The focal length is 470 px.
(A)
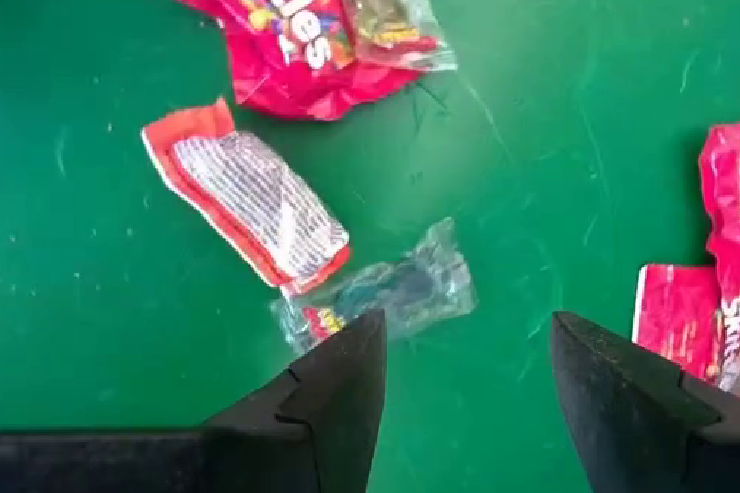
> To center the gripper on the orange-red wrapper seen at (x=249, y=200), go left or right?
left
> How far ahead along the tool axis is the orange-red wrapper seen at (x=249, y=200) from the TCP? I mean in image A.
roughly 6 cm
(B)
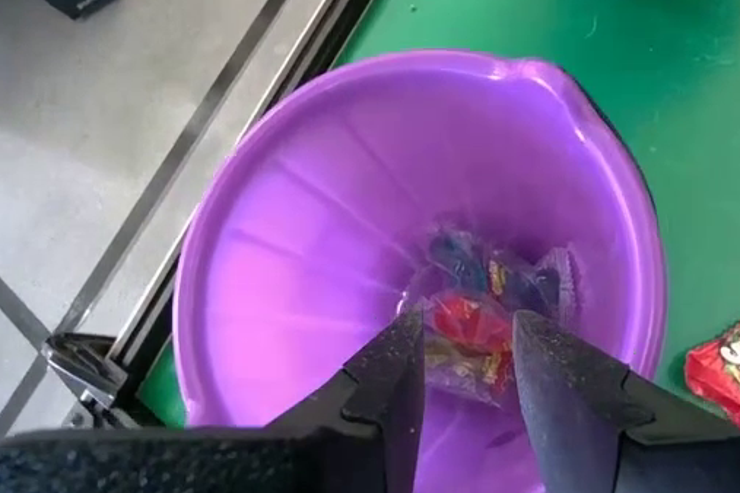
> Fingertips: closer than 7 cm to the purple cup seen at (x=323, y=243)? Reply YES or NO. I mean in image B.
NO
